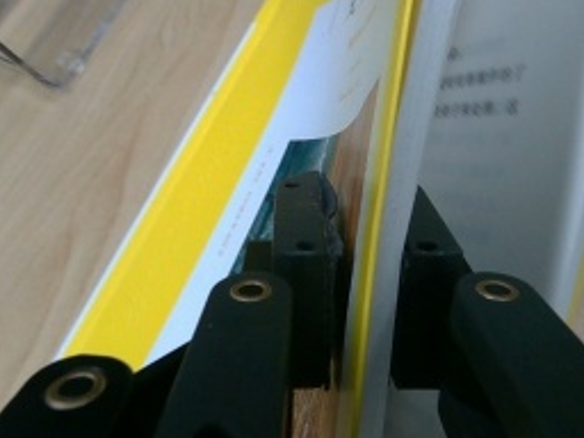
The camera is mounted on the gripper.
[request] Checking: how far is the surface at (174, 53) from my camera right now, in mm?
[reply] About 237 millimetres.
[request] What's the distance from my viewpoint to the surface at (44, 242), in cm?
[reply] About 21.8 centimetres.
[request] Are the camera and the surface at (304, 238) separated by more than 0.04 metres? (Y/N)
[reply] Y.
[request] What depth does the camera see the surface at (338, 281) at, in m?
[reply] About 0.093 metres.
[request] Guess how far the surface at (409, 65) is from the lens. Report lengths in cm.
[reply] About 8.2 centimetres.
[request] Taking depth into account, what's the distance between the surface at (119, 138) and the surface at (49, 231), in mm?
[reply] About 51 millimetres.
